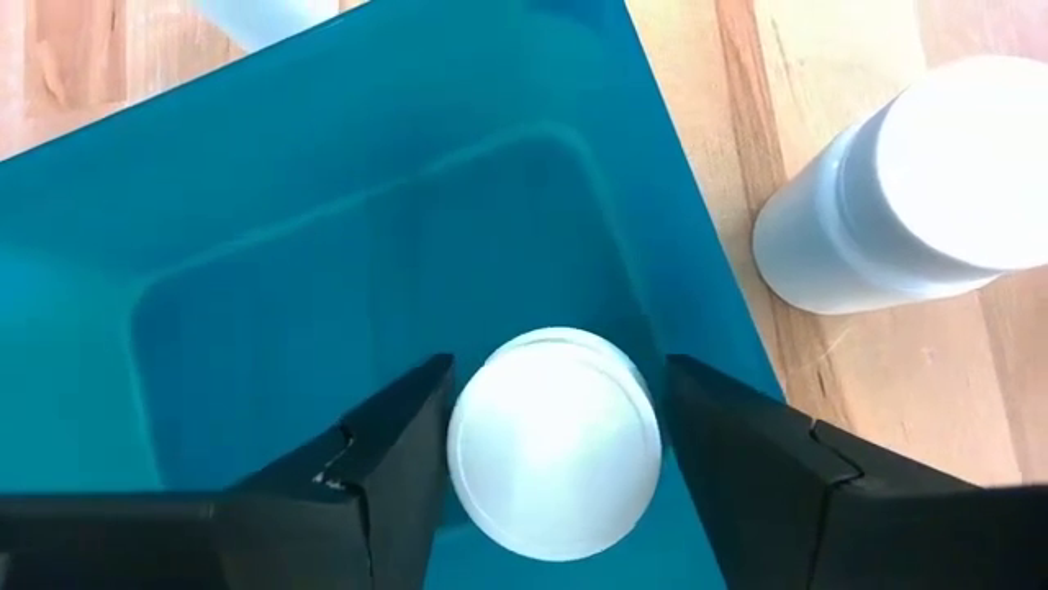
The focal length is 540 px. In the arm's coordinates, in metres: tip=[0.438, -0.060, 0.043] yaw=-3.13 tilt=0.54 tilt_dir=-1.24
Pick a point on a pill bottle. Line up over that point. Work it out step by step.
Pill bottle: pixel (554, 443)
Where the gripper would land: (572, 383)
Offset right in the image ≈ -0.001 m
Offset up in the image ≈ -0.009 m
Image right, in the arm's axes = (cos(yaw), sin(yaw)) = (cos(-3.13), sin(-3.13)) = (-1.000, -0.012)
Image up, in the arm's axes = (-sin(yaw), cos(yaw)) = (0.012, -1.000)
Move = offset right · image right + offset up · image up = -0.001 · (-1.000, -0.012) + (-0.009) · (0.012, -1.000) = (0.001, 0.009) m
New position = tip + move = (0.438, -0.060) + (0.001, 0.009) = (0.439, -0.051) m
Distance to move = √(0.001² + 0.009²) = 0.009 m
Lined up before moving (within 0.02 m)? 0.009 < 0.02, so yes
